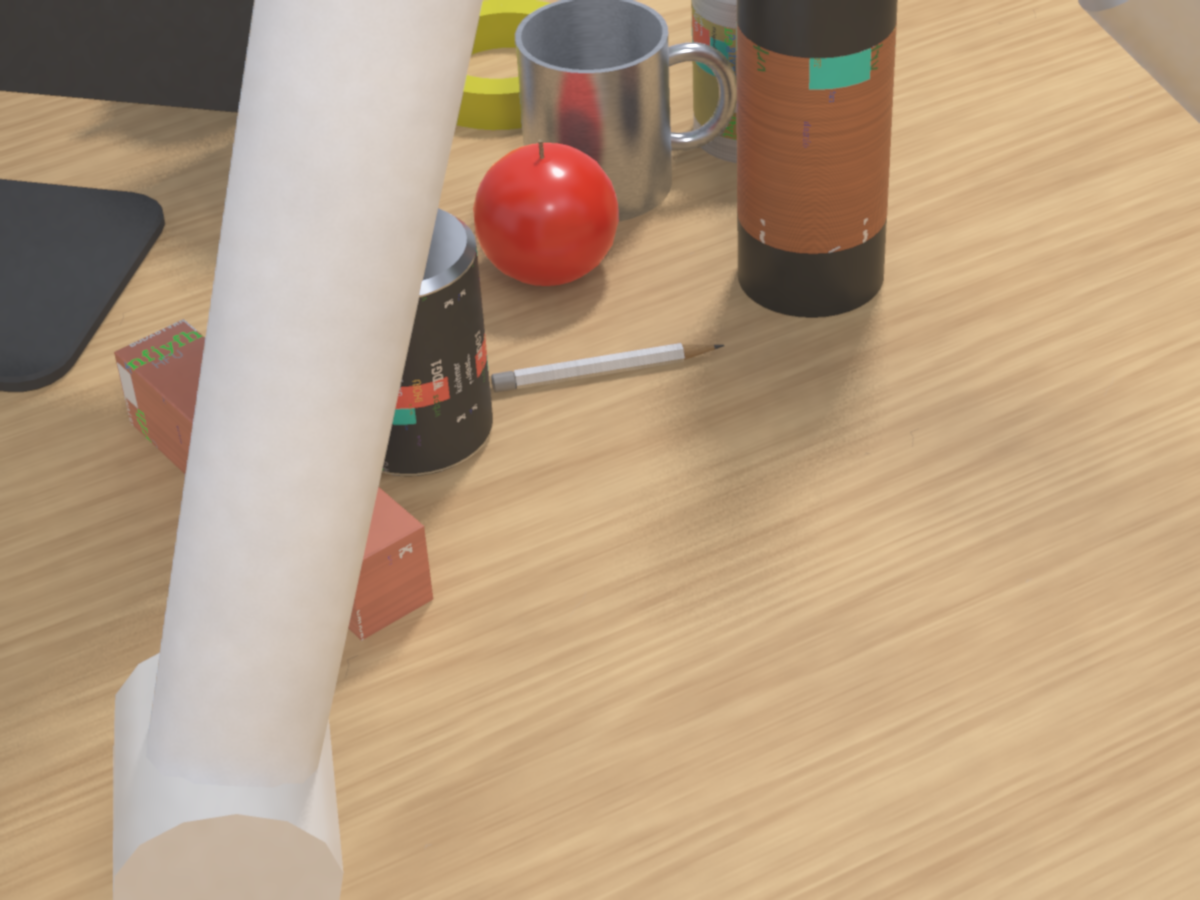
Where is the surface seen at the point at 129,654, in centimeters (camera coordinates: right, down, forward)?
(-20.4, 8.9, 95.8)

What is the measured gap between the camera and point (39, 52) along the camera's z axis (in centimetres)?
106.2

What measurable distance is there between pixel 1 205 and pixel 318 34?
0.758 meters

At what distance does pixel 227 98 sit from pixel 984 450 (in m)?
0.395

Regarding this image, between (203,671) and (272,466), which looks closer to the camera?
(272,466)

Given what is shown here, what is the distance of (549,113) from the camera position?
1156 millimetres

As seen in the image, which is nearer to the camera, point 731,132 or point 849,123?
point 849,123

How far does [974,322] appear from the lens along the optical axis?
111.2 cm

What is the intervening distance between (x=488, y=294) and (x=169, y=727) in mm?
530

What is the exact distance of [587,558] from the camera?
992 millimetres

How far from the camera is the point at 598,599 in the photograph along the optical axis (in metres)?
0.972

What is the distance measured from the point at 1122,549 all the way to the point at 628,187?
1.140 ft

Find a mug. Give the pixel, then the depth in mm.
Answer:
(614, 98), 1144 mm

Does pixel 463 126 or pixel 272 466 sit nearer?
pixel 272 466

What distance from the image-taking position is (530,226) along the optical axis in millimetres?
1106

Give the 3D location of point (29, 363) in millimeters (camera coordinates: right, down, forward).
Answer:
(-284, -43, 1103)

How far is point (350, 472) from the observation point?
1.932 ft

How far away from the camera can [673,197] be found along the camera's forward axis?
3.967ft
